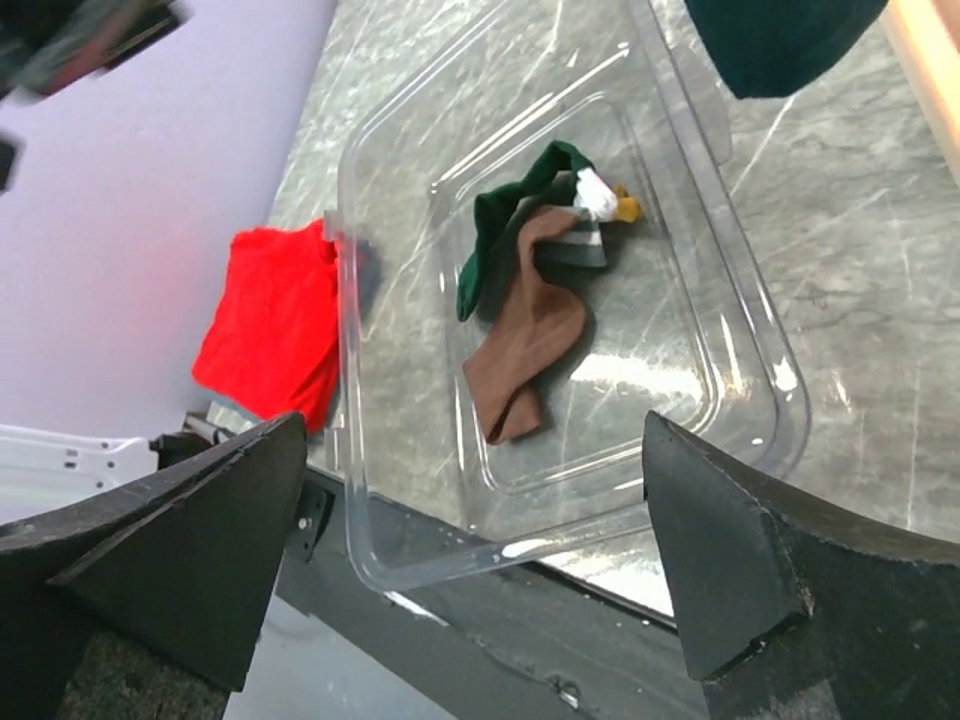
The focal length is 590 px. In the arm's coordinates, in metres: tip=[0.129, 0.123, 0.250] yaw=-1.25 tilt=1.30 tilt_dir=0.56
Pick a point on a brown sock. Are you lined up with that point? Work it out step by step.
Brown sock: pixel (542, 321)
Where the gripper would land if lowered vertically: (773, 501)
Offset right in the picture ≈ -0.144 m
Offset up in the picture ≈ 0.142 m
Picture right, in the arm's axes = (cos(yaw), sin(yaw)) = (cos(-1.25), sin(-1.25)) = (0.315, -0.949)
Picture up, in the arm's axes = (-sin(yaw), cos(yaw)) = (0.949, 0.315)
Move = offset right * picture right + offset up * picture up = -0.144 * (0.315, -0.949) + 0.142 * (0.949, 0.315) = (0.089, 0.181) m
New position = tip + move = (0.129, 0.123) + (0.089, 0.181) = (0.218, 0.304) m
Distance to move = sqrt(0.089^2 + 0.181^2) = 0.202 m
Lined up (within 0.02 m)? 0.202 >= 0.02, so no
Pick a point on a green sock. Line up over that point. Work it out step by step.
Green sock: pixel (495, 206)
Where the gripper would land if lowered vertically: (773, 501)
Offset right in the picture ≈ -0.174 m
Offset up in the picture ≈ 0.247 m
Picture right, in the arm's axes = (cos(yaw), sin(yaw)) = (cos(-1.25), sin(-1.25)) = (0.315, -0.949)
Picture up, in the arm's axes = (-sin(yaw), cos(yaw)) = (0.949, 0.315)
Move = offset right * picture right + offset up * picture up = -0.174 * (0.315, -0.949) + 0.247 * (0.949, 0.315) = (0.180, 0.243) m
New position = tip + move = (0.129, 0.123) + (0.180, 0.243) = (0.309, 0.366) m
Distance to move = sqrt(0.180^2 + 0.243^2) = 0.302 m
Already lined up (within 0.02 m)? 0.302 >= 0.02, so no
